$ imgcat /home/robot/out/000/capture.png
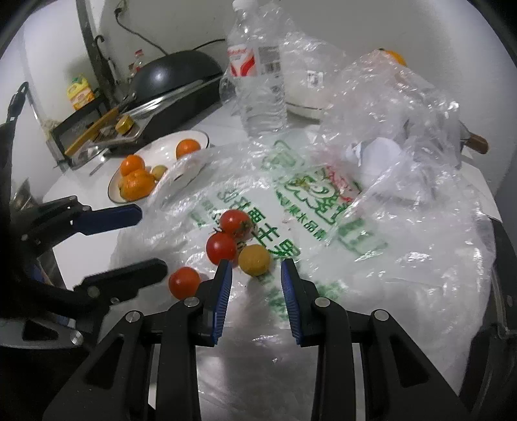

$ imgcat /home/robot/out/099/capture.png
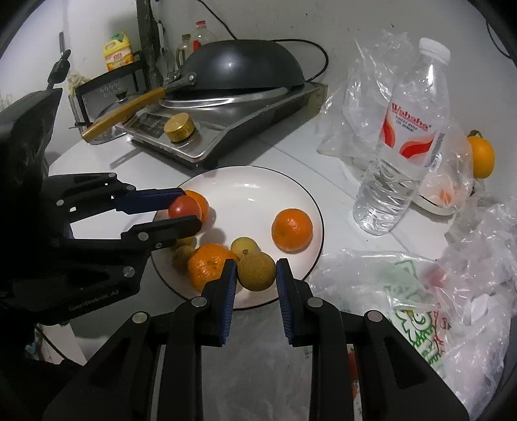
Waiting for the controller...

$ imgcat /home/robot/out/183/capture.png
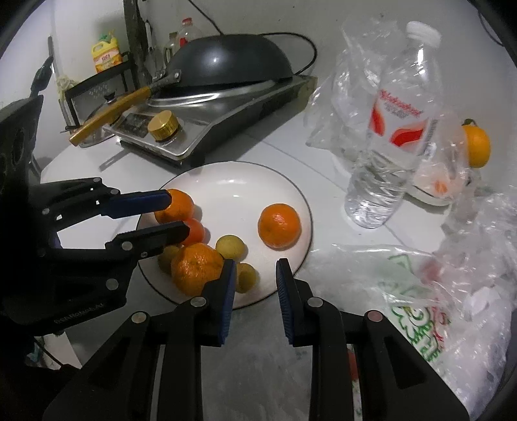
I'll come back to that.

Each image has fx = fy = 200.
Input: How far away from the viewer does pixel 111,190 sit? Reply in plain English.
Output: Roughly 0.126 meters.
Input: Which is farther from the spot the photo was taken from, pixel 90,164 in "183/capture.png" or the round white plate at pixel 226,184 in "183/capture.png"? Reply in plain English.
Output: That's pixel 90,164 in "183/capture.png".
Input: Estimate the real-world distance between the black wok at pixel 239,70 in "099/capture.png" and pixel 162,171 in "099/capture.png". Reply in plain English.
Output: Around 0.229 meters.
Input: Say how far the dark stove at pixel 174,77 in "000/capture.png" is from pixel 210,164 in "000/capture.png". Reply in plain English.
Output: Roughly 0.357 meters in a straight line.
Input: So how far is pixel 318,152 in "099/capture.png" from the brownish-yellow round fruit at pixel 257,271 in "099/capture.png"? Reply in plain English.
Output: Somewhere around 0.283 meters.
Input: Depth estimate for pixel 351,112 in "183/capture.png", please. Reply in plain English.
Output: I'd say 0.207 meters.
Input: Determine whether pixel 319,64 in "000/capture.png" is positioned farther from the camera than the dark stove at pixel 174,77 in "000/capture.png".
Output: No.
